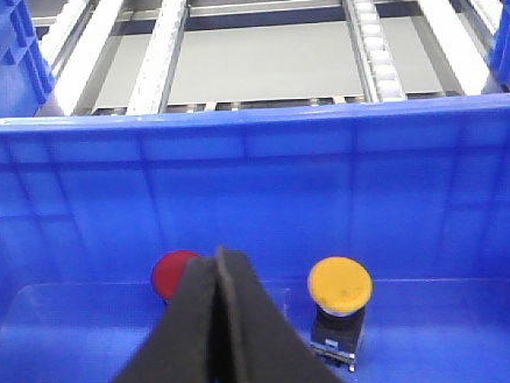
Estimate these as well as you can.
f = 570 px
<question>Where would you grab the yellow button at (340, 285), its left or right side, to pull it out toward the nearest side edge of the image?</question>
<answer>Right</answer>
<question>Of the two upright gridlines in a rule-of-thirds overlay, which one, left or right, is more distant from the yellow button at (340, 285)?</question>
<answer>Left</answer>
